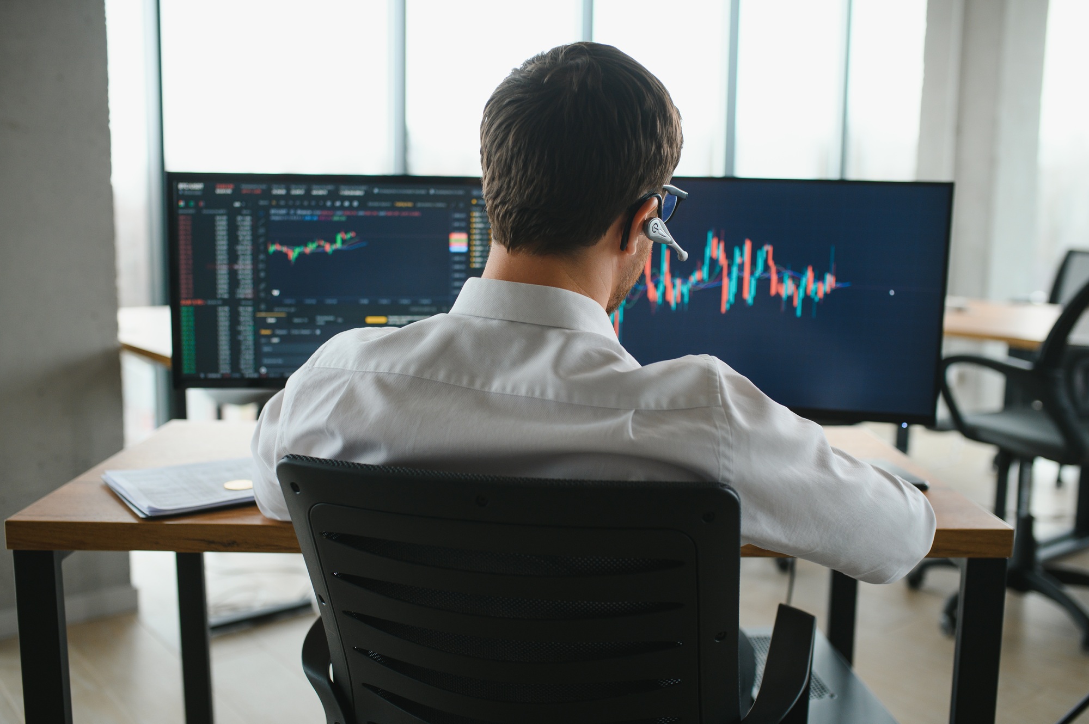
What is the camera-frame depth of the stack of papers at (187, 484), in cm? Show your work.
Edges: (104, 481), (255, 466)
Physical size across the line of sight ~ 22.2 cm
Size in pixels = sqrt((255 - 104)**2 + (481 - 466)**2) = 152 px
Focal length ~ 840 px
Depth = focal length * physical size / size in pixels = 840 * 22.2 / 152 = 122.7 cm
